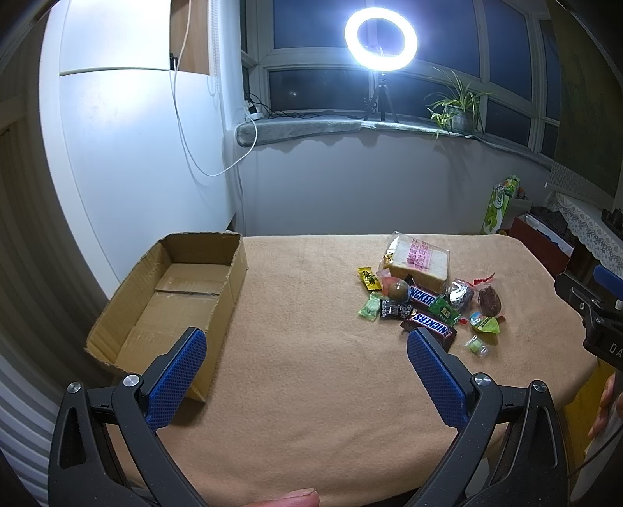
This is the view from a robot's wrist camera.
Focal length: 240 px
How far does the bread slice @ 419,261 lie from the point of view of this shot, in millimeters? Around 346 mm.
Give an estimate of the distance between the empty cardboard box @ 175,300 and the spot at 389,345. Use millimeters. Around 318 mm.
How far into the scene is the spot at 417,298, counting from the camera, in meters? Around 0.313 m.
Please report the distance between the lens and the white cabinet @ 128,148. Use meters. Around 0.281 m.
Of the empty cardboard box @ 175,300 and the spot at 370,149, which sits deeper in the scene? The spot at 370,149.
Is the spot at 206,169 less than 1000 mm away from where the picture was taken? Yes.
